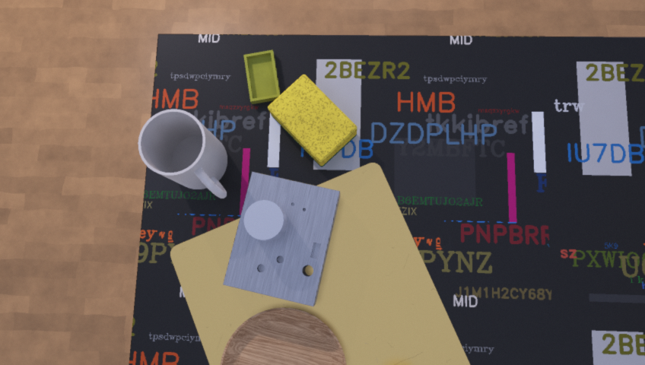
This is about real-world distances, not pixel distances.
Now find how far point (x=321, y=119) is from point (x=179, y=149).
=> 19.8 centimetres
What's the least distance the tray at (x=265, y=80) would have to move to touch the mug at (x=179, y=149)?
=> 6.7 centimetres
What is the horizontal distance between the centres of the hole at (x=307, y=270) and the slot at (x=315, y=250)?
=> 2.6 centimetres
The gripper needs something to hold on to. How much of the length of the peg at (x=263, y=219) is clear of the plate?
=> 3.8 centimetres
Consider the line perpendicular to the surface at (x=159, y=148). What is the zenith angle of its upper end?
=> 90°
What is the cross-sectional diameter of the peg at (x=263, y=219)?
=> 4.6 centimetres
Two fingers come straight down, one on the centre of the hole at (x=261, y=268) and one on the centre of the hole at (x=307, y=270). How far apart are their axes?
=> 5.7 centimetres
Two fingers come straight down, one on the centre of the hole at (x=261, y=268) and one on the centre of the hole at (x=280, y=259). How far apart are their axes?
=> 2.5 centimetres
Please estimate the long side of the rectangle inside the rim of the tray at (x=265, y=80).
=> 6.1 centimetres
